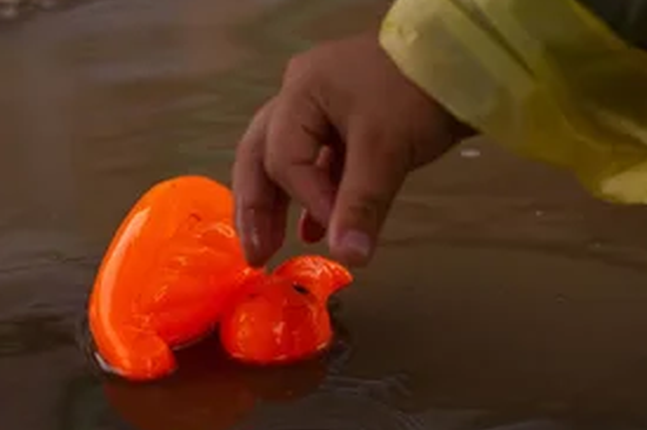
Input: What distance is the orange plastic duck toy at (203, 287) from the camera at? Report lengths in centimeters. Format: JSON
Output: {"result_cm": 79}
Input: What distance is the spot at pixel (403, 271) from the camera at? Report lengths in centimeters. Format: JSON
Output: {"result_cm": 85}
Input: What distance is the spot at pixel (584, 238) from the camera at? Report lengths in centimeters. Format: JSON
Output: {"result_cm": 87}
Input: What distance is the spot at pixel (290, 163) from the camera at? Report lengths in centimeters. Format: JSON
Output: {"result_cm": 73}
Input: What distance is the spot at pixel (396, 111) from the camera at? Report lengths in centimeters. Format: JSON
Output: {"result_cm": 72}
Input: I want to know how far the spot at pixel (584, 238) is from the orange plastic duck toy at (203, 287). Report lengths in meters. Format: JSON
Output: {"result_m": 0.16}
